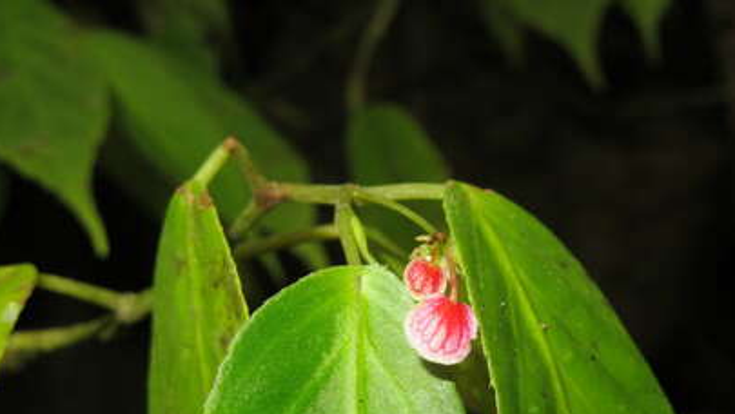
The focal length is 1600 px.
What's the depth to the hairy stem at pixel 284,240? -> 23 cm.
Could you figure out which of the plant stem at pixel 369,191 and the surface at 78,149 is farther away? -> The surface at 78,149.
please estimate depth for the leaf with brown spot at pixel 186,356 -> 20 cm.
